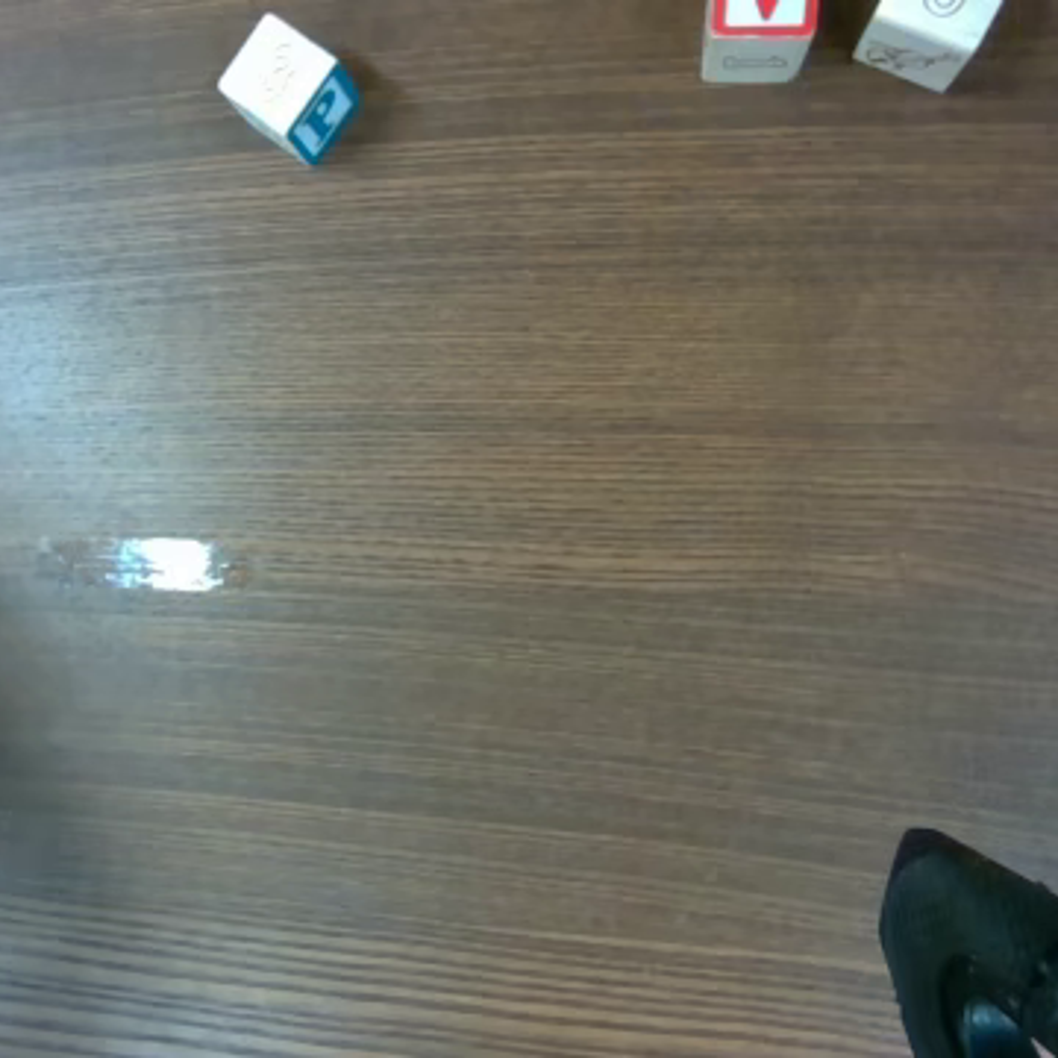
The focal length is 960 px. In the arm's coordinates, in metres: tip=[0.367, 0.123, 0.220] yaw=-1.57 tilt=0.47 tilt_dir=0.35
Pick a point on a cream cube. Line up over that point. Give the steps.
Cream cube: at (927, 54)
Where the gripper would land: (544, 638)
Gap right in the picture ≈ 0.113 m
Gap up in the picture ≈ 0.180 m
Picture right, in the arm's axes = (cos(yaw), sin(yaw)) = (cos(-1.57), sin(-1.57)) = (0.001, -1.000)
Picture up, in the arm's axes = (-sin(yaw), cos(yaw)) = (1.000, 0.001)
Move = gap right · picture right + gap up · picture up = 0.113 · (0.001, -1.000) + 0.180 · (1.000, 0.001) = (0.180, -0.113) m
Goal = tip + move = (0.367, 0.123) + (0.180, -0.113) = (0.547, 0.010) m
Length of the move = √(0.180² + (-0.113)²) = 0.213 m
Lined up before the move (within 0.02 m)? 0.213 ≥ 0.02, so no
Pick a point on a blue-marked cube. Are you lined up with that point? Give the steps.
Blue-marked cube: at (289, 86)
Where the gripper would land: (544, 638)
Gap right in the picture ≈ -0.083 m
Gap up in the picture ≈ 0.181 m
Picture right, in the arm's axes = (cos(yaw), sin(yaw)) = (cos(-1.57), sin(-1.57)) = (0.001, -1.000)
Picture up, in the arm's axes = (-sin(yaw), cos(yaw)) = (1.000, 0.001)
Move = gap right · picture right + gap up · picture up = -0.083 · (0.001, -1.000) + 0.181 · (1.000, 0.001) = (0.181, 0.083) m
Goal = tip + move = (0.367, 0.123) + (0.181, 0.083) = (0.548, 0.206) m
Length of the move = √(0.181² + 0.083²) = 0.199 m
Lined up (within 0.02 m)? 0.199 ≥ 0.02, so no
